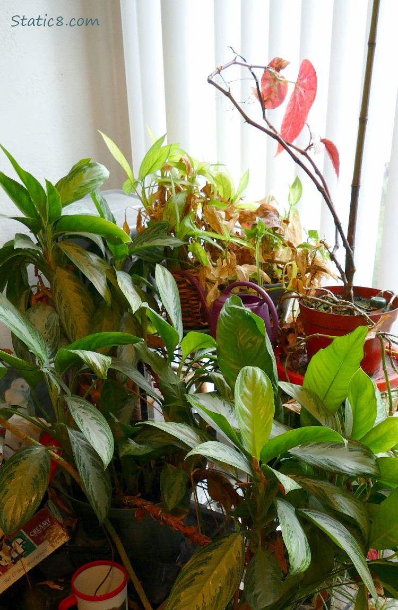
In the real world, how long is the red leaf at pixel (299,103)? I'd put the red leaf at pixel (299,103) at 0.17m.
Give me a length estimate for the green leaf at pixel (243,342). Estimated 0.15m.
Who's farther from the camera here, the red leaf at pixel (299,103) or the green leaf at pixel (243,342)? The red leaf is farther.
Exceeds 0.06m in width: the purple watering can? Yes
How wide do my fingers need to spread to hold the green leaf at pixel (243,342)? That'd be about 0.08m.
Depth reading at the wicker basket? I'd say 1.48m.
